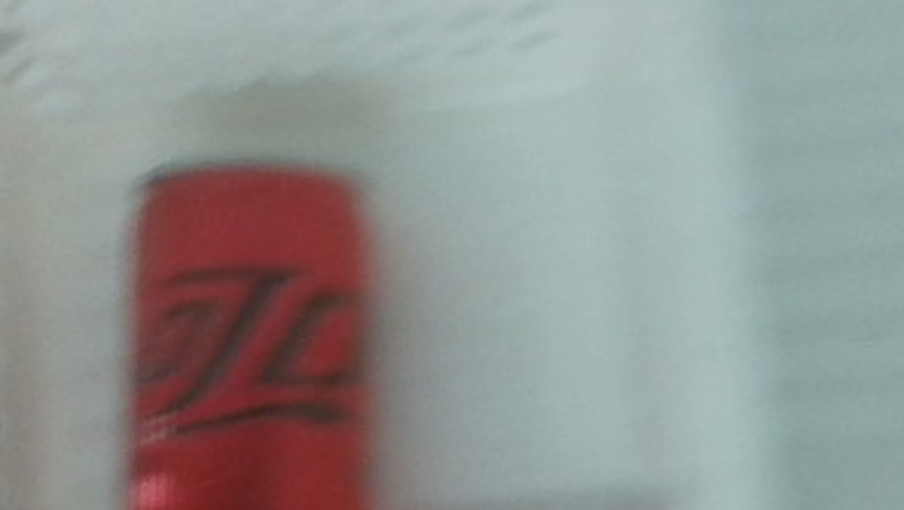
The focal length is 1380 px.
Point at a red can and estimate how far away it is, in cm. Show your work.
Pixel: (242, 508)
Opposite edges: (129, 493), (368, 493)
Size in pixels = 368 - 129 = 239 px
True size ≈ 4.6 cm
Depth = focal length · true size / size in pixels = 1380 · 4.6 / 239 = 26.6 cm
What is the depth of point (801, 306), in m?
0.352
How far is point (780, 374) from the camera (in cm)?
34.9
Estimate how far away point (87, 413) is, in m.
0.344
